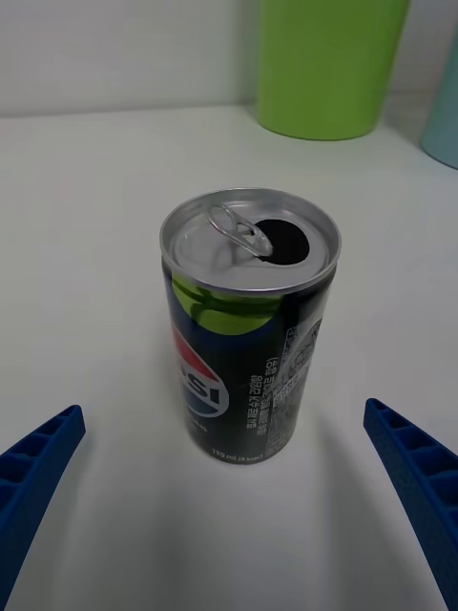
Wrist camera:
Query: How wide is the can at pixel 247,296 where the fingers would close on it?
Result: It measures about 0.047 m.
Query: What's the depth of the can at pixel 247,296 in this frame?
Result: The can at pixel 247,296 sits about 0.093 m away.
